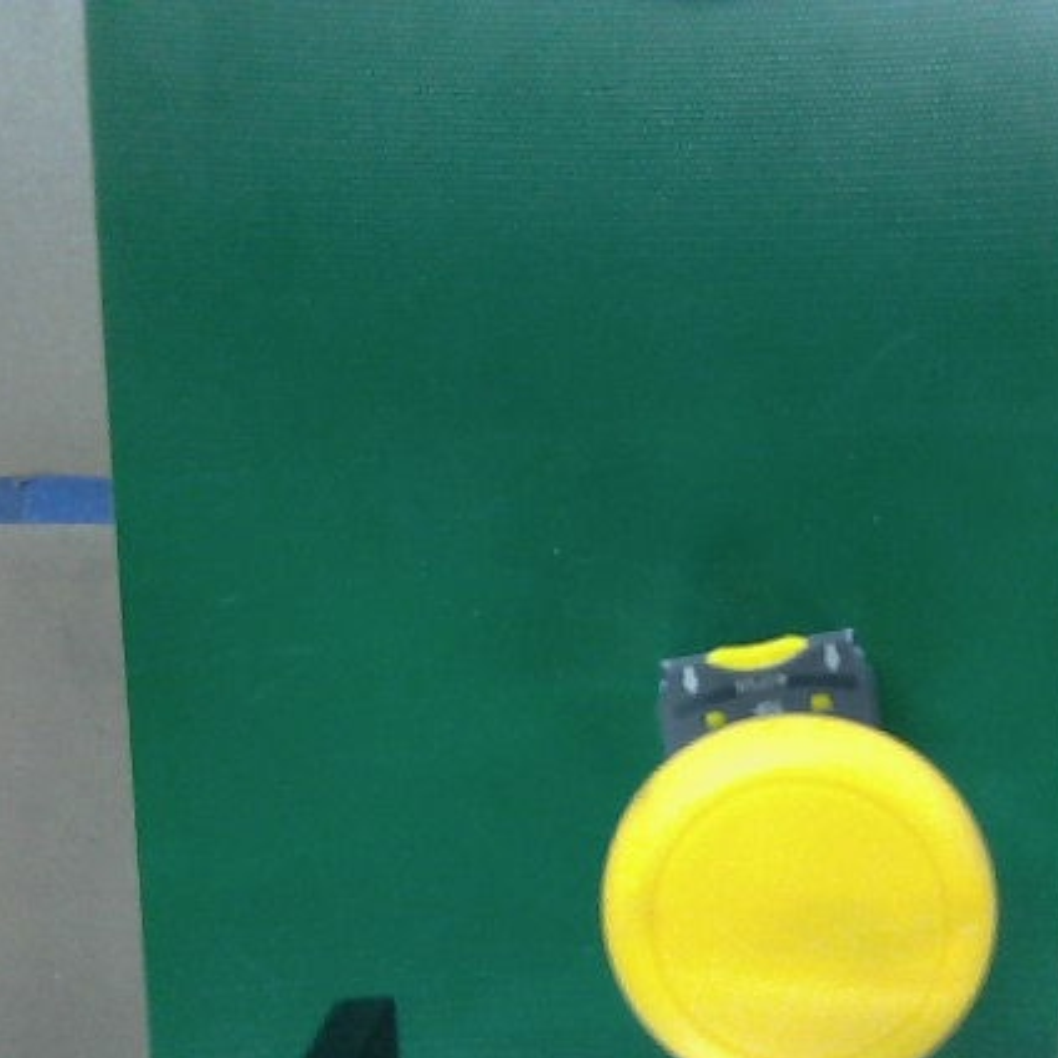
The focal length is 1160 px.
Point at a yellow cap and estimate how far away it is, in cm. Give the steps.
Location: (799, 897)
Edges: (602, 907), (994, 907)
Size in the image = 994 - 602 = 392 px
Actual size ~ 4.8 cm
Distance = focal length * actual size / size in the image = 1160 * 4.8 / 392 = 14.2 cm
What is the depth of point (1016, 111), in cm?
17.2
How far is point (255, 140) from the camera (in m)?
0.170
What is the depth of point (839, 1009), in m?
0.140
